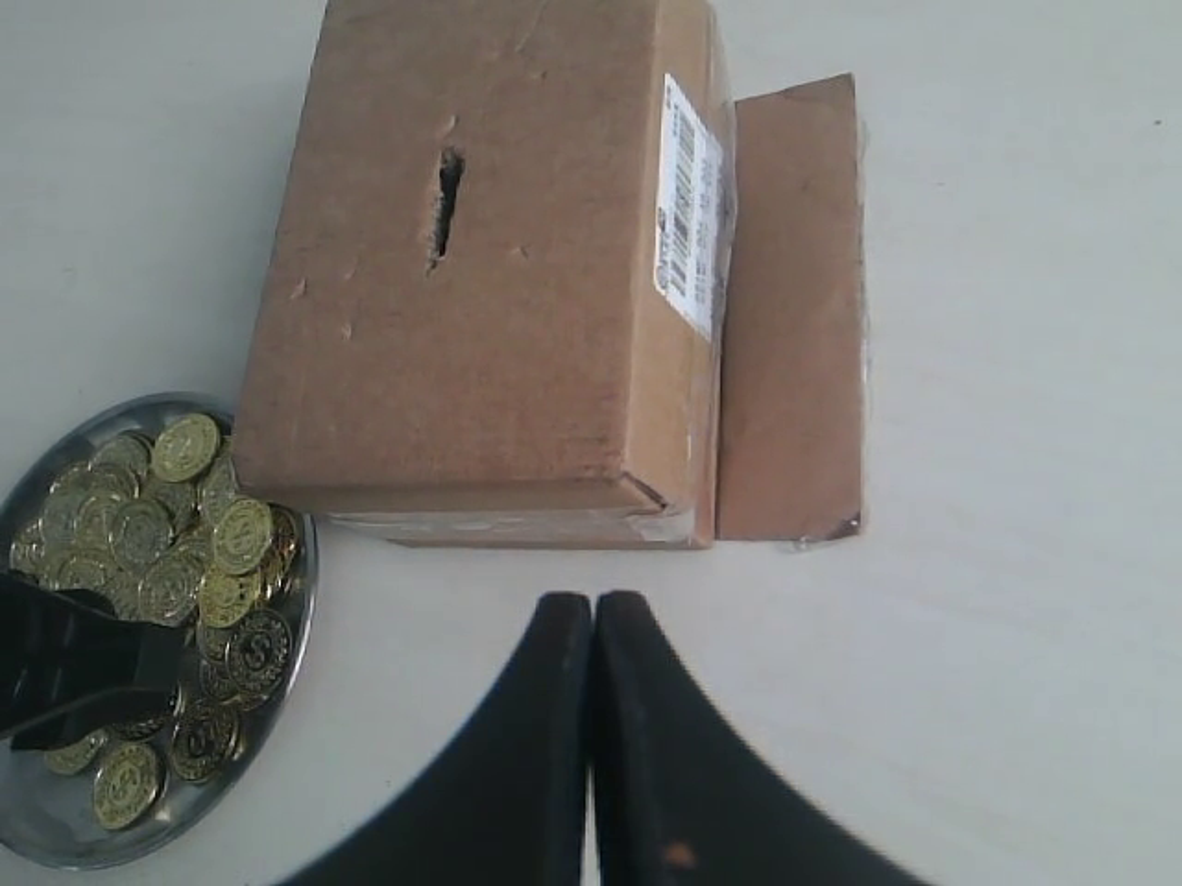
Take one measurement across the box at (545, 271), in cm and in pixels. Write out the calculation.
Actual size ≈ 15.3 cm
Edges: (269, 267), (724, 275)
Size in pixels = √((724 - 269)² + (275 - 267)²) = 455 px
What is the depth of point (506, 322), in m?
0.265
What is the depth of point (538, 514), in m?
0.272
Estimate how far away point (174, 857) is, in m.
0.362
